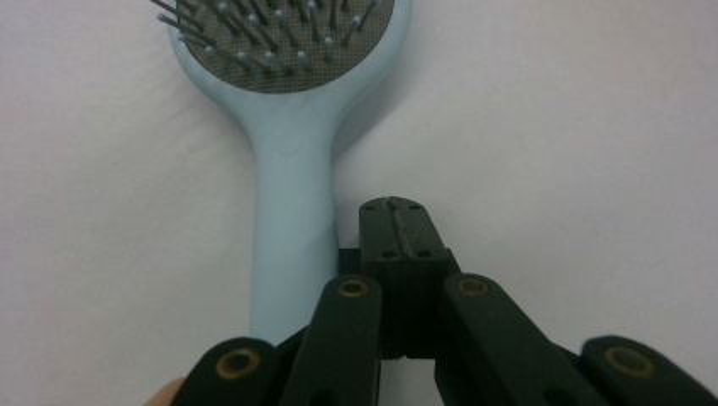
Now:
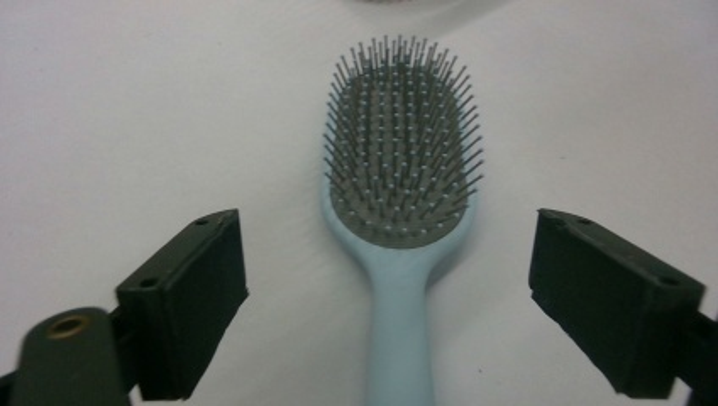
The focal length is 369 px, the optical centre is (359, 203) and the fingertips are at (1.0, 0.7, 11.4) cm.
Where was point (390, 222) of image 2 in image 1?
[268, 51]
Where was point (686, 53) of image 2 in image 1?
out of view
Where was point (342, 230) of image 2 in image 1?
[200, 73]
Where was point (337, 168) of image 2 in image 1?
out of view
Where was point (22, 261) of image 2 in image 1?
out of view
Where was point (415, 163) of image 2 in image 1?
out of view
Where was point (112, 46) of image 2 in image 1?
out of view
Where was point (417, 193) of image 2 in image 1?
[306, 0]
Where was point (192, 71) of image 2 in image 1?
out of view
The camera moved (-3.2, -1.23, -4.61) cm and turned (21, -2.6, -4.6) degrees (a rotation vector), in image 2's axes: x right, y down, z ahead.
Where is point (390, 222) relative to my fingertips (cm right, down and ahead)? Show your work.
Same point in image 1: (268, 51)
Lens distortion: small
Corrected for the turn = (268, 51) rotated by (-21, 2.6, 4.6) degrees = (298, 189)
Parallax in x = 298 - 390 = -92 px
Pixels from centre = 298 - 359 = -61 px
Depth = (focal length * move right - pixels from centre * move ahead) / parallax = (369 * (-3.2) - (-61) * (-4.61)) / (-92) = (-1180.8 - 281.21) / (-92) = -1462.01 / (-92) = 15.9 cm
Right of the camera = (x - centre x) * depth / focal length = (390 - 359) * 15.9 / 369 = 1.3 cm
Down from the camera = (y - centre y) * depth / focal length = (222 - 203) * 15.9 / 369 = 0.8 cm
Offset = (right, down, depth) - fingertips = (1.3, 0.8, 15.9) - (1.0, 0.7, 11.4) = (0.3, 0.1, 4.5) cm
Between the fingers? no
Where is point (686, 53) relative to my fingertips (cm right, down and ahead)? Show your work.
Same point in image 1: out of view, so can't triangulate
Depth by eye: about 23.5 cm
Right of the camera: about 21.1 cm
Down from the camera: about -9.7 cm
Offset = (right, down, depth) - fingertips = (21.1, -9.7, 23.5) - (1.0, 0.7, 11.4) = (20.1, -10.4, 12.1) cm
Between the fingers? no
